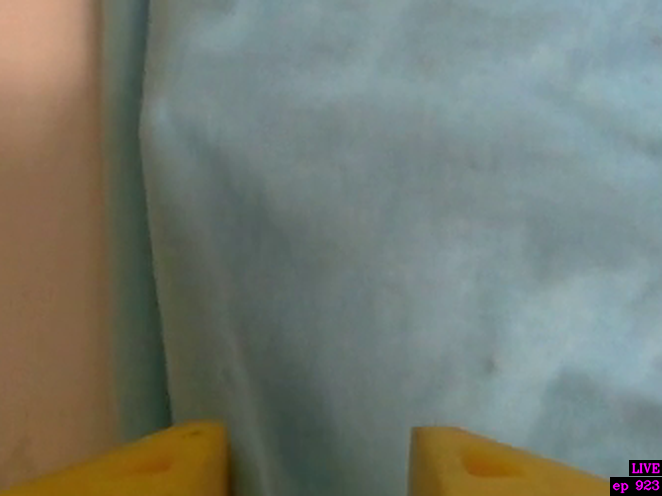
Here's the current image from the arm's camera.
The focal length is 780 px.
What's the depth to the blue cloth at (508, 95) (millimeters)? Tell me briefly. 126 millimeters.
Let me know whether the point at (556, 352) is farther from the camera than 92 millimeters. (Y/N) Y
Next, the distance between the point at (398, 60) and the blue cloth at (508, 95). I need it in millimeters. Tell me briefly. That's roughly 21 millimeters.
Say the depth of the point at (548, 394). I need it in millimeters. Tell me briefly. Its depth is about 119 millimeters.
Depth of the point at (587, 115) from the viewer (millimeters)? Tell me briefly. Its depth is about 132 millimeters.
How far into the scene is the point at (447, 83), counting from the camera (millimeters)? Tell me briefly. The point at (447, 83) sits about 121 millimeters away.
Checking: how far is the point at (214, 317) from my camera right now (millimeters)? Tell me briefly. Estimated at 101 millimeters.
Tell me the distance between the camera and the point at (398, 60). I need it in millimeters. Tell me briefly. Roughly 117 millimeters.
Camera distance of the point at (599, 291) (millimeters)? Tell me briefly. It's roughly 125 millimeters from the lens.
